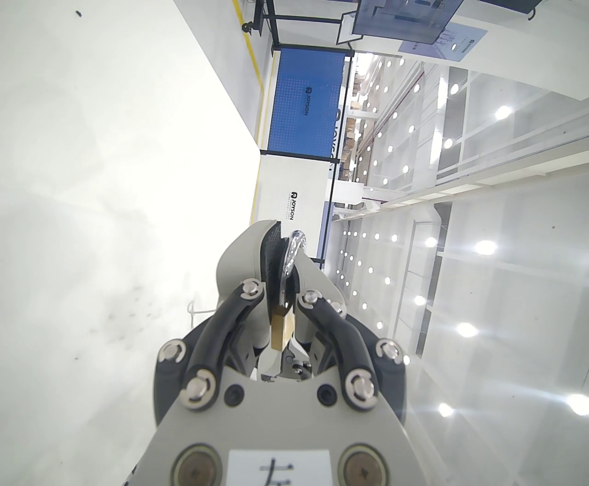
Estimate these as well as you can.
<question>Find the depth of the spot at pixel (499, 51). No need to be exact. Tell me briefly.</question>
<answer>Looking through the camera, the spot at pixel (499, 51) is about 71in away.</answer>
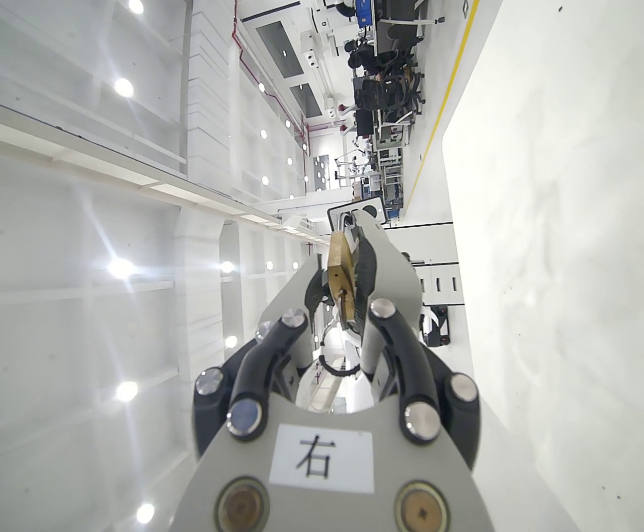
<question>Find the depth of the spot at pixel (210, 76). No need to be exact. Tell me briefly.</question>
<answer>Looking through the camera, the spot at pixel (210, 76) is about 172in away.</answer>
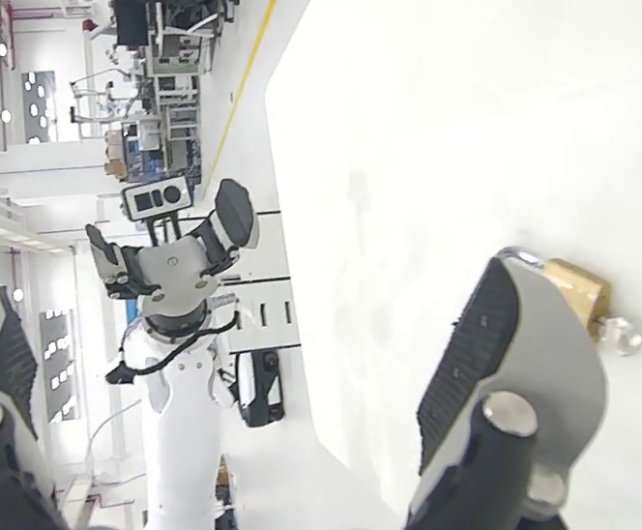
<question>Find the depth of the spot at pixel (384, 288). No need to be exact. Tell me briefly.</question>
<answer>Looking through the camera, the spot at pixel (384, 288) is about 18in away.</answer>
